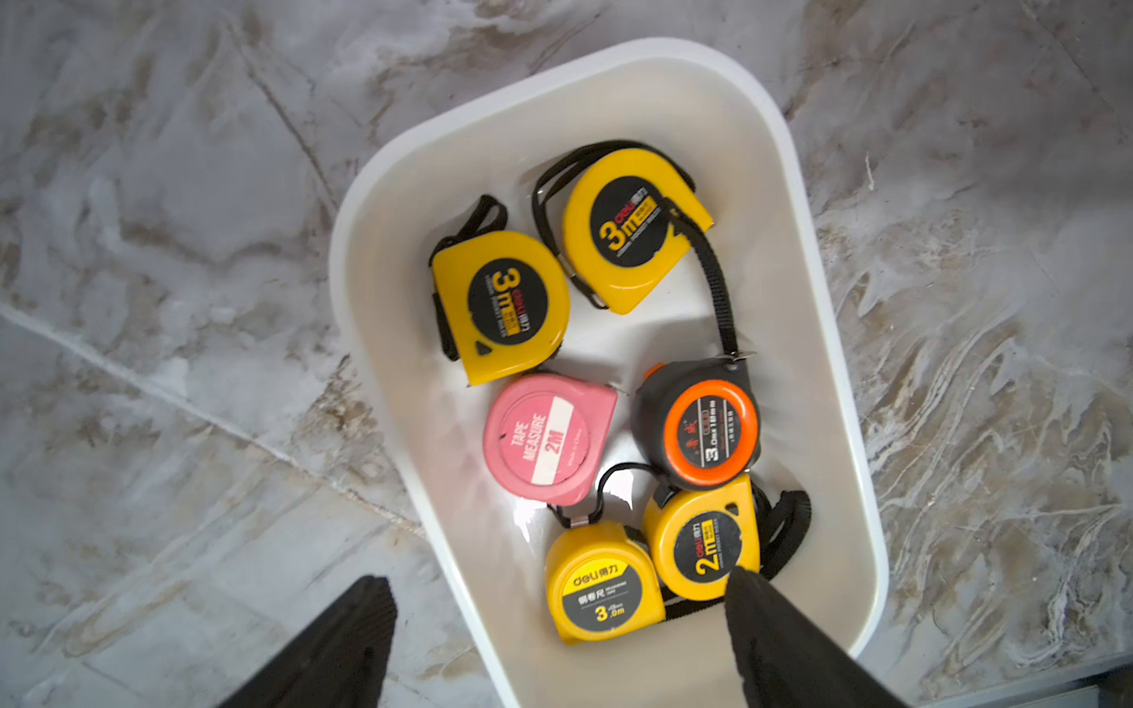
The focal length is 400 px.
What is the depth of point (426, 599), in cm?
21.7
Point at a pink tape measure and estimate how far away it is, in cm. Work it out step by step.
Pixel: (549, 419)
Opposite edges: (529, 498), (561, 376)
Apparent span = √((561 − 529)² + (498 − 376)²) = 126 px
Actual span ≈ 5.7 cm
Depth = focal length × actual span / apparent span = 400 × 5.7 / 126 = 18.1 cm
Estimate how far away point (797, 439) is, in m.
0.182
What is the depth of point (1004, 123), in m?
0.203
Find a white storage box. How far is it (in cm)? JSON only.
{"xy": [662, 92], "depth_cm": 13.7}
